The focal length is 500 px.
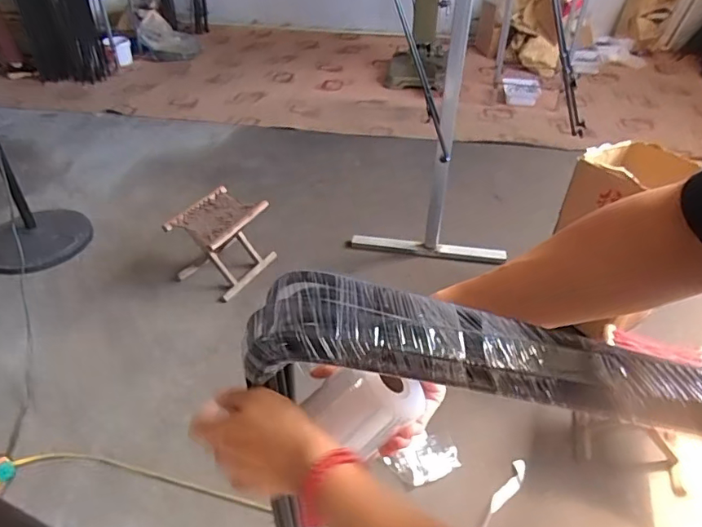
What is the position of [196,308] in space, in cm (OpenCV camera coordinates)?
(-53.1, 15.6, 172.2)

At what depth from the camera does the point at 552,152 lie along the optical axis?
258.2cm

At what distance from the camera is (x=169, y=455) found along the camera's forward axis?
128.9 centimetres

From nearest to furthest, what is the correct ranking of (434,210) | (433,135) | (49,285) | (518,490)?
(518,490) → (49,285) → (434,210) → (433,135)

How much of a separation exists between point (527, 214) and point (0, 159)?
2.025 metres

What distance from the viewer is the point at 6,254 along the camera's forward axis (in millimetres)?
1883

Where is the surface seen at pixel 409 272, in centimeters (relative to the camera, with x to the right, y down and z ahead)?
(22.2, 3.2, 189.3)

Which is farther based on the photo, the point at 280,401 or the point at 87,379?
the point at 87,379

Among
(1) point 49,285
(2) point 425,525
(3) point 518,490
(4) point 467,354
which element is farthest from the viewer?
(1) point 49,285

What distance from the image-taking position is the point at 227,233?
5.537 ft

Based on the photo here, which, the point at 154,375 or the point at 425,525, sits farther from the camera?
the point at 154,375

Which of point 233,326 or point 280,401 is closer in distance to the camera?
point 280,401

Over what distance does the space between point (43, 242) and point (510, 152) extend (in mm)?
2223

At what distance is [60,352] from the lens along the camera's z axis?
1.557 m

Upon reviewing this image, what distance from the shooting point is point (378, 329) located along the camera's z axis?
0.340 m

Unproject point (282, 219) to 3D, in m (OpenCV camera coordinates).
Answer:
(-0.300, -0.195, 2.193)

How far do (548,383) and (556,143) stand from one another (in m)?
2.639

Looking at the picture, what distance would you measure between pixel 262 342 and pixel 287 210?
191.6cm

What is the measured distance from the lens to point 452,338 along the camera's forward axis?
13.04 inches

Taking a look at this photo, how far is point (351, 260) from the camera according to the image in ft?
6.403

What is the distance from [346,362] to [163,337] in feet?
4.619

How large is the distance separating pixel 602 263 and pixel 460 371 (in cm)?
12.7

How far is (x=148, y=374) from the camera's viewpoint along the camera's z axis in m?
1.441
